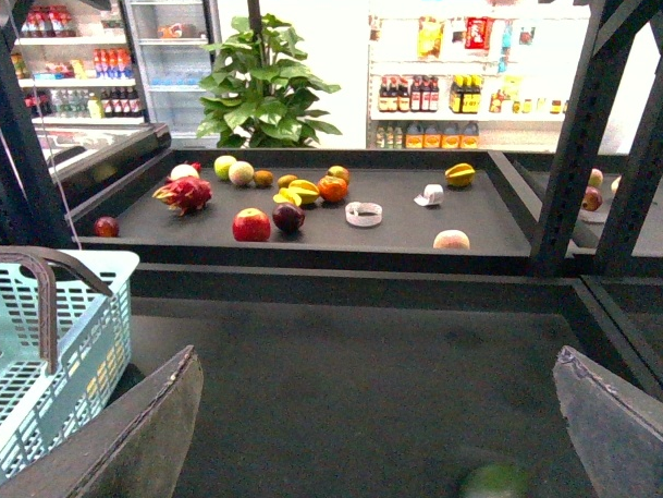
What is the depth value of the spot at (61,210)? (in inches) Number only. 35.9
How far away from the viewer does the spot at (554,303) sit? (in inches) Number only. 32.1
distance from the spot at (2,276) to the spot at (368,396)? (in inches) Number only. 22.7
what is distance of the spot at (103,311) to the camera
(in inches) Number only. 22.9
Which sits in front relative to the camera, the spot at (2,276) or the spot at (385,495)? spot at (385,495)
